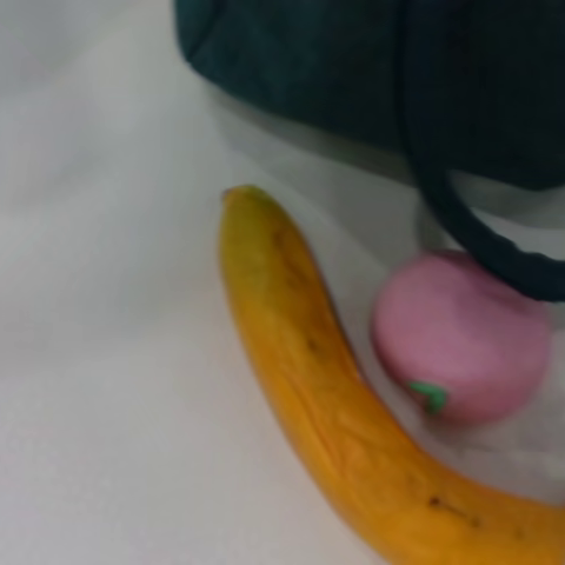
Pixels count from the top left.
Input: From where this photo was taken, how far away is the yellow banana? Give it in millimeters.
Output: 282
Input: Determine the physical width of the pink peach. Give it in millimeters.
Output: 75
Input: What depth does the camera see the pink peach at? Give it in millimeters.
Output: 285
